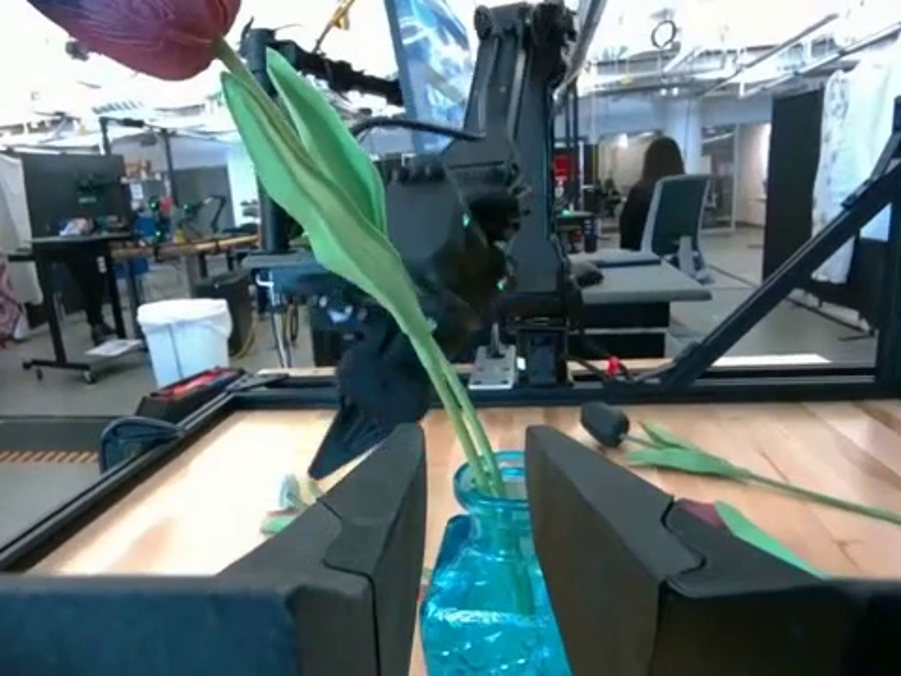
[request] Does the end effector have to travel left to line up with the blue vase at 485,562? Reply YES or NO.
[reply] NO
[request] What is the forward (approach-axis) distance from the jaw tips to the blue vase at 485,562? No need to be exact.
[reply] About 3 inches
[request] In image space from the wrist cam, does the gripper go up or down toward the blue vase at 485,562?
[reply] Down
